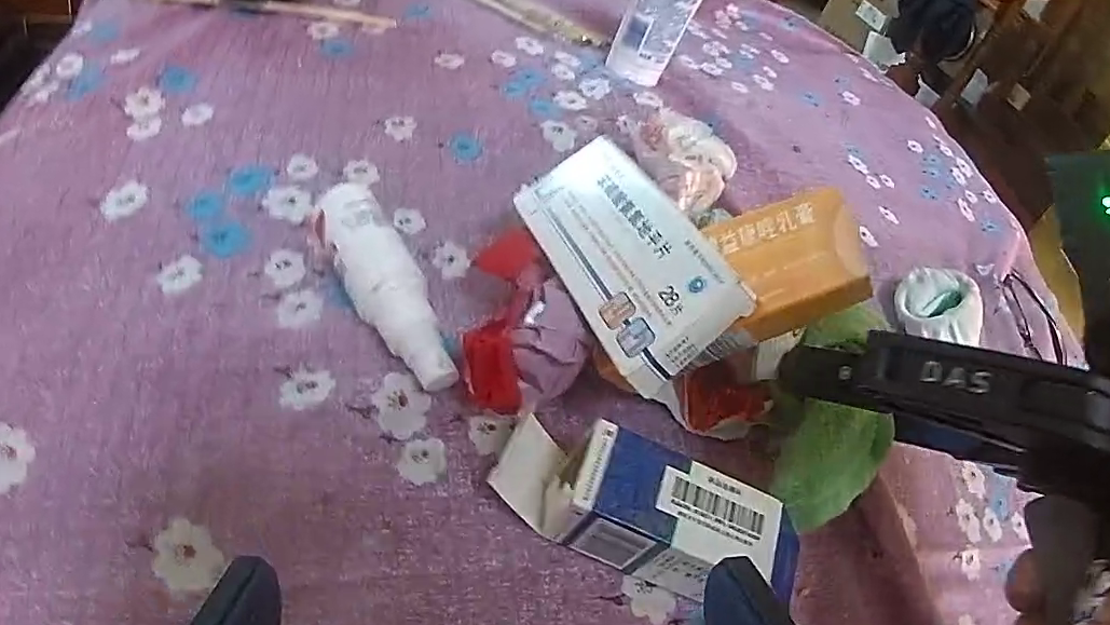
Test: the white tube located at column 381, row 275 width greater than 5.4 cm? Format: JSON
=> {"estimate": false}
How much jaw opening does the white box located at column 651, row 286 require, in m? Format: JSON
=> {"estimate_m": 0.052}
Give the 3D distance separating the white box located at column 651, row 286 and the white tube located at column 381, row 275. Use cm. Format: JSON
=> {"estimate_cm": 10.1}
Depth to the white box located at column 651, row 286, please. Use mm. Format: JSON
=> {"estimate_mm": 228}
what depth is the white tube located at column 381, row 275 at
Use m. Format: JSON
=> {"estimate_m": 0.249}
